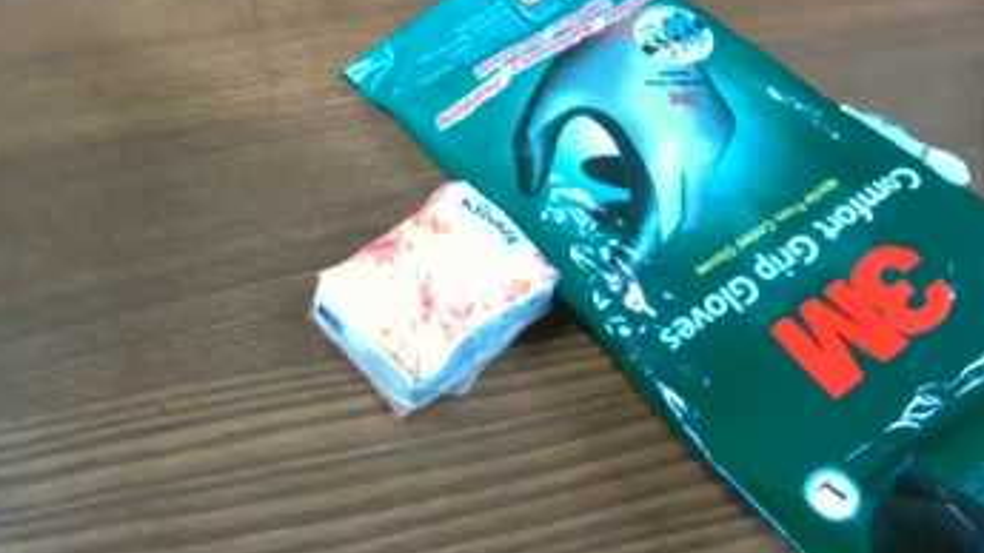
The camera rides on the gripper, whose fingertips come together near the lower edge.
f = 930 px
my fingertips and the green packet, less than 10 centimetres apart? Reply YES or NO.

NO

